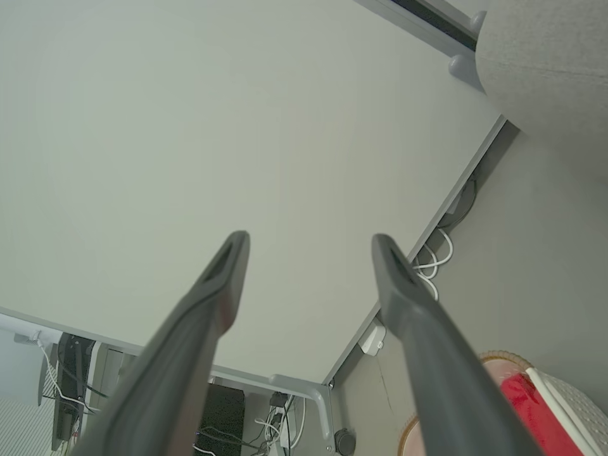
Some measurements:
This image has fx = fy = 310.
1. What's the z-distance of the surface at (150,360) from the camera in centimetres? Number only.
6.4
2. is the surface at (201,91) nearer to camera compared to the surface at (405,214)
Yes
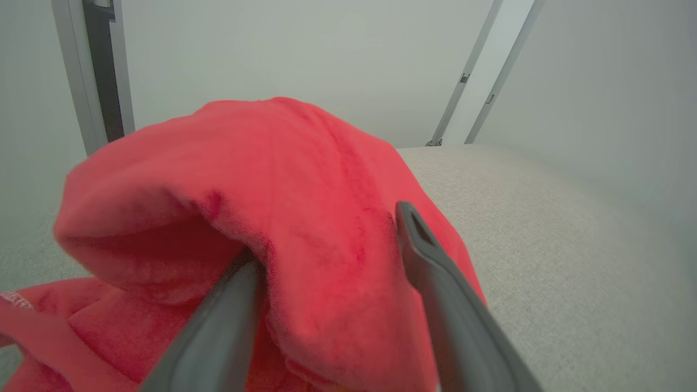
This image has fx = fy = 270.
3. What's the z-distance of the surface at (68,88) from the camera in centimetres? Number only.
38.0
4. is the surface at (182,66) nearer to camera compared to the surface at (398,37)
Yes
